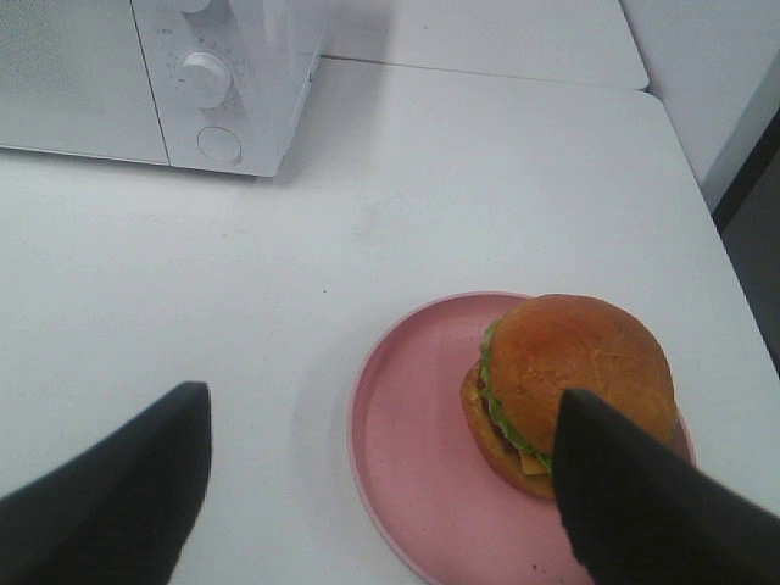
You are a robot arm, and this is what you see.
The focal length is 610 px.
Gripper tips nearest to the pink plate at pixel (414, 452) or the burger at pixel (572, 367)?
=> the burger
